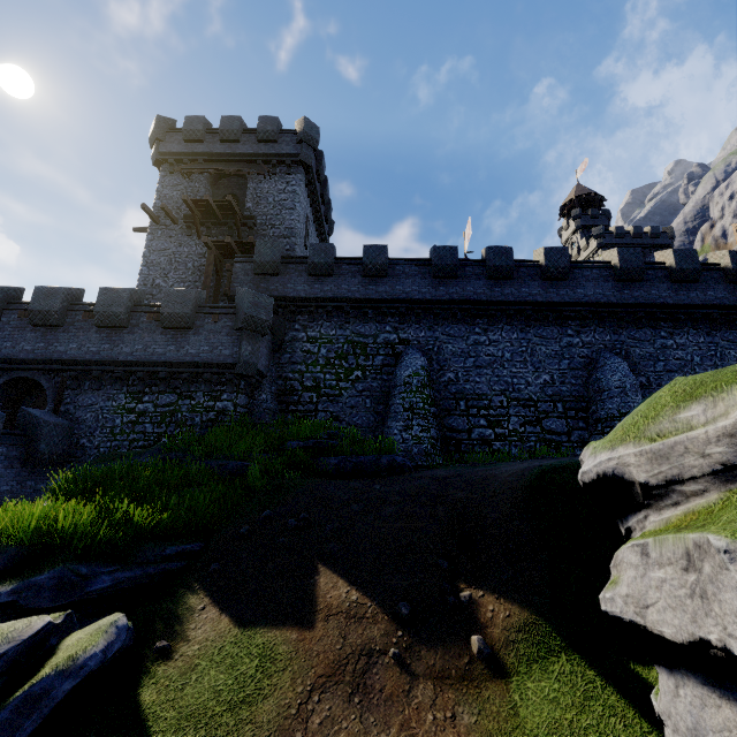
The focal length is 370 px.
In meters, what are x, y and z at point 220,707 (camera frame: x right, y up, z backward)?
(-2.04, -4.67, -5.07)

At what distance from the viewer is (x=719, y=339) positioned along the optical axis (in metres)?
19.8

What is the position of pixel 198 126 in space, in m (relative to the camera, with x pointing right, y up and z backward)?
(-11.52, 16.44, -24.98)

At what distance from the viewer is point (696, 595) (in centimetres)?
305

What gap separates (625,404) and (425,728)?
17.4 metres

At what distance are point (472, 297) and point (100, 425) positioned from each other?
1898 cm

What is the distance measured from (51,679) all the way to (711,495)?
24.0 feet

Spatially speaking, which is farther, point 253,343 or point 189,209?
point 189,209

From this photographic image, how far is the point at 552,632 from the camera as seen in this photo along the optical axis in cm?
603

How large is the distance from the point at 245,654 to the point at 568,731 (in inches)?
185

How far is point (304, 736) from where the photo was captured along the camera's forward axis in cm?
478

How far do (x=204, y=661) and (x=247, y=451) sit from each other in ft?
24.8

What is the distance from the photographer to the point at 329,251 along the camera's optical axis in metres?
20.3

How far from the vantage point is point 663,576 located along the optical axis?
3.38m

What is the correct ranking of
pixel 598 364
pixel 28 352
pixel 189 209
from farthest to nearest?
pixel 189 209 → pixel 598 364 → pixel 28 352

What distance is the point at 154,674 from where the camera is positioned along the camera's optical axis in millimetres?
5562

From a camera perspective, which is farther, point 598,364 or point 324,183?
point 324,183

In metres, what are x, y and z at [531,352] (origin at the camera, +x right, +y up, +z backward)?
(8.73, 0.83, -19.75)

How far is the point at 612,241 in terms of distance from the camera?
53.7 metres

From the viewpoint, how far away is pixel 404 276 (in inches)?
805

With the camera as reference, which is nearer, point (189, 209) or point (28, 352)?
point (28, 352)

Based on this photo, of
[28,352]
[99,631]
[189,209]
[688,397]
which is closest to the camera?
[688,397]

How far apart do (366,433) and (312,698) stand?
13.6 meters
